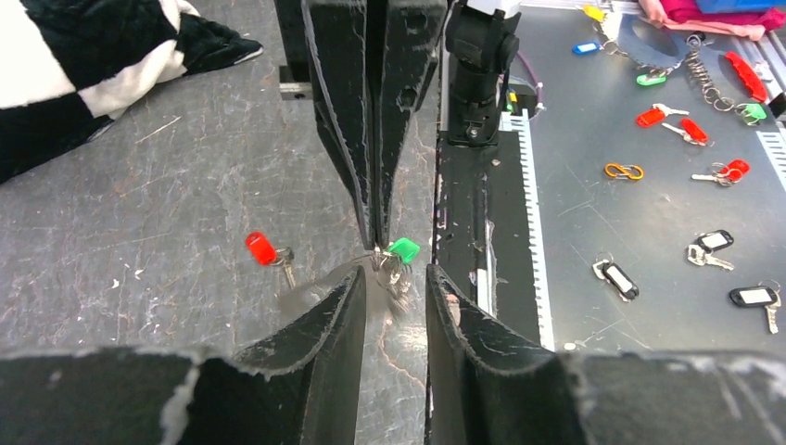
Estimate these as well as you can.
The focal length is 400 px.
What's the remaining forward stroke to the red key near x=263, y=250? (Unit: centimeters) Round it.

It's 19 centimeters.

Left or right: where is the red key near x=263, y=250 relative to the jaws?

Left, no doubt.

